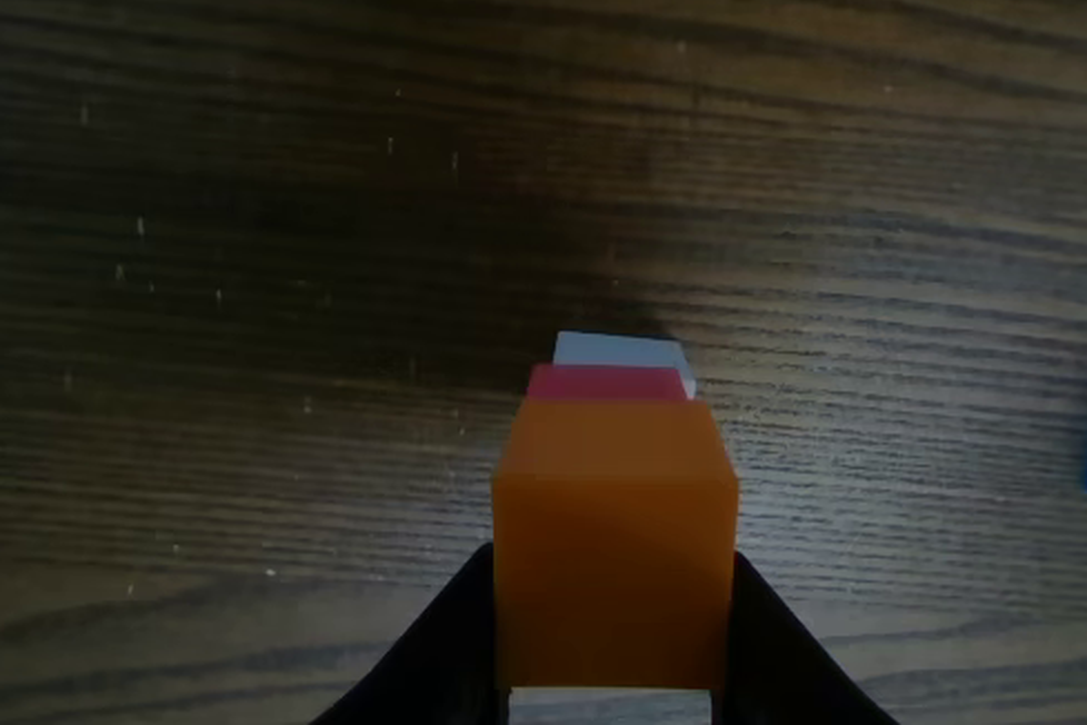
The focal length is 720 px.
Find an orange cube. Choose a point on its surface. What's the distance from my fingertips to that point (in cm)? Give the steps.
Where the fingertips would meet: at (603, 593), depth ≈ 9.6 cm
Orange cube: at (614, 479), depth ≈ 8.0 cm
Ahead = object depth - fingertip depth = 8.0 - 9.6 = -1.6 cm
Right of the fingertips ≈ 0.1 cm
Down from the fingertips ≈ -1.9 cm
Straight-line distance = sqrt(ahead^2 + right^2 + down^2) = sqrt((-1.6)^2 + 0.1^2 + (-1.9)^2) = 2.5 cm
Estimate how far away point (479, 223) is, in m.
0.15
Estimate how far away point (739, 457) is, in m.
0.16
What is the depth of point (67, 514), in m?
0.16
